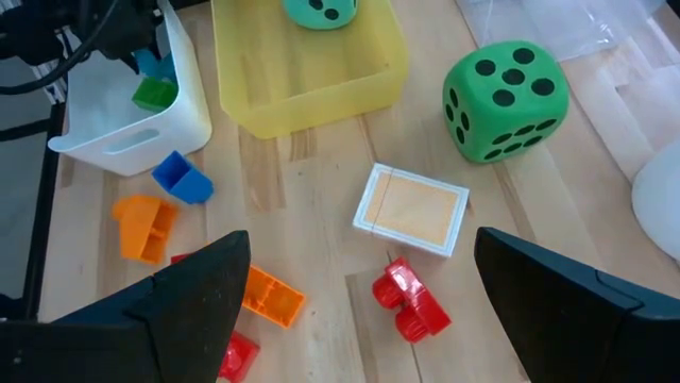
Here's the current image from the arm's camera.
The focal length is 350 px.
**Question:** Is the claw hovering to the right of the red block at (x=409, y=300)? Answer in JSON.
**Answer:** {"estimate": false}

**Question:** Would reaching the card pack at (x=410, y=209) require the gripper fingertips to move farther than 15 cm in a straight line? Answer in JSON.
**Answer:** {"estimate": true}

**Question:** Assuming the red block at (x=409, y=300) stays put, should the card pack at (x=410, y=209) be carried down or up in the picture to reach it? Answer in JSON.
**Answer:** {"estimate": "down"}

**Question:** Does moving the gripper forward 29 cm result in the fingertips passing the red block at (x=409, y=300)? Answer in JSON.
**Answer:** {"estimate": true}

